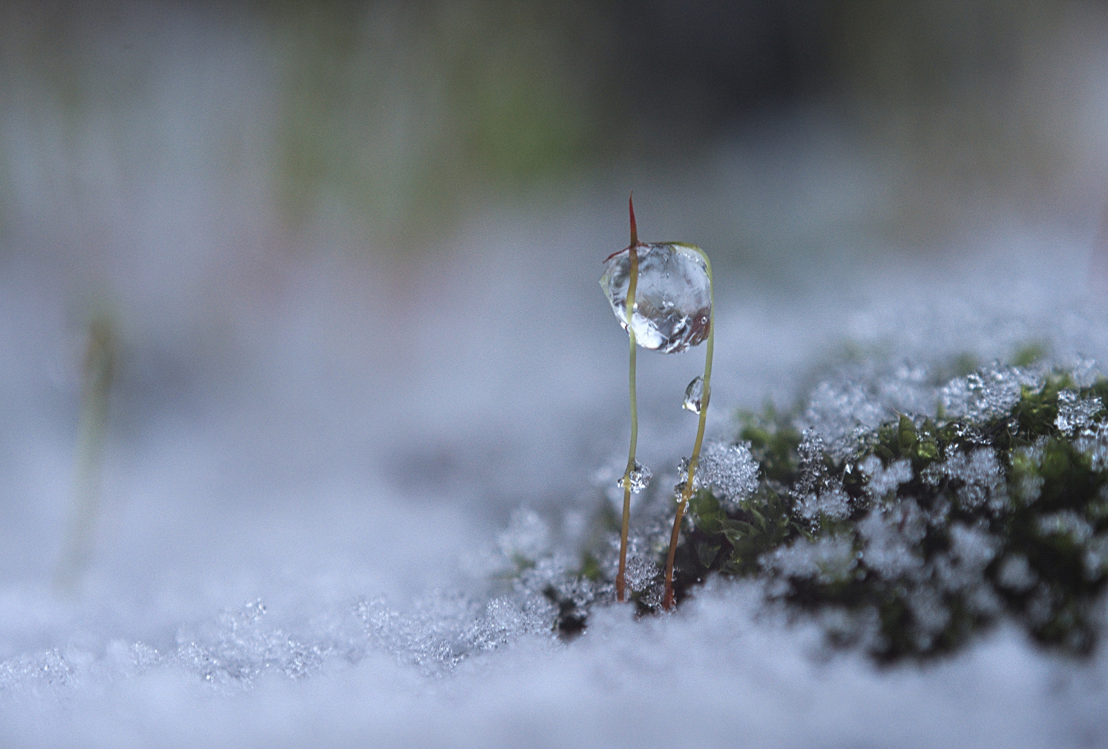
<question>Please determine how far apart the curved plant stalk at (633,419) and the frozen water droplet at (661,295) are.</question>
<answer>0.2 inches.</answer>
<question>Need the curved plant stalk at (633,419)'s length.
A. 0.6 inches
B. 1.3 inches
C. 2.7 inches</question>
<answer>A</answer>
